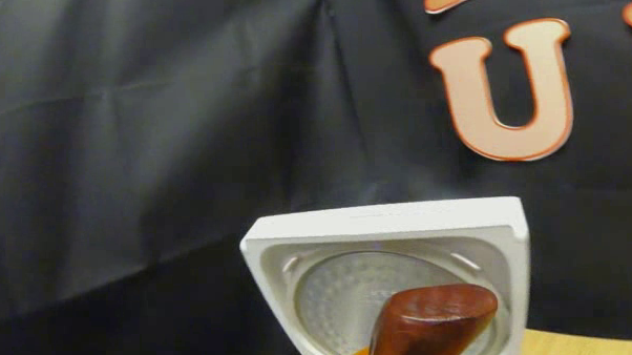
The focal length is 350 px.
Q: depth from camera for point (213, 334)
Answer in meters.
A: 0.815 meters
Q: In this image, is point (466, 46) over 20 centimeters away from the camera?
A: Yes
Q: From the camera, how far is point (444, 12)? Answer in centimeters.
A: 63.3 centimeters
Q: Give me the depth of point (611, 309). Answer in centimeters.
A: 43.4 centimeters
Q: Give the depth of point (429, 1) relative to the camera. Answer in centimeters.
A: 65.2 centimeters
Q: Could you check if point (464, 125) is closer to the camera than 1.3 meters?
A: Yes
